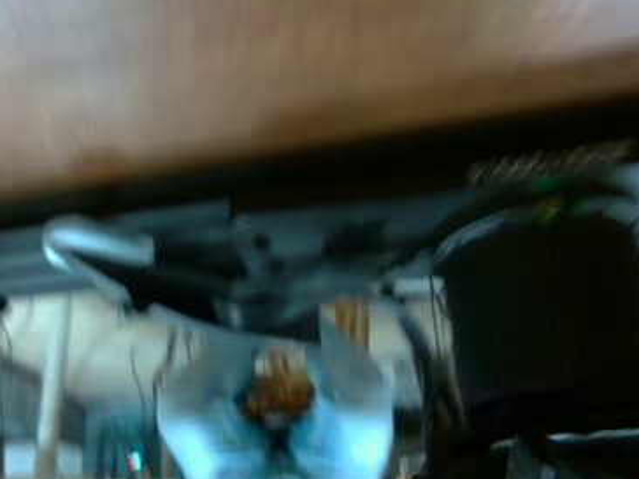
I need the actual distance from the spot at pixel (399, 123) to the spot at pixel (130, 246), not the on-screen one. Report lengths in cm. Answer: 10.3
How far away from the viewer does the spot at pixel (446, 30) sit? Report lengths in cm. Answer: 15.6
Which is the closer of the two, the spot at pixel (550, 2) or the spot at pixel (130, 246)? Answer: spot at pixel (550, 2)
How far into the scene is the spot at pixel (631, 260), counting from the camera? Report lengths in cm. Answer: 16.9
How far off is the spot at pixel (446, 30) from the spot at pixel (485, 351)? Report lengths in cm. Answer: 9.2
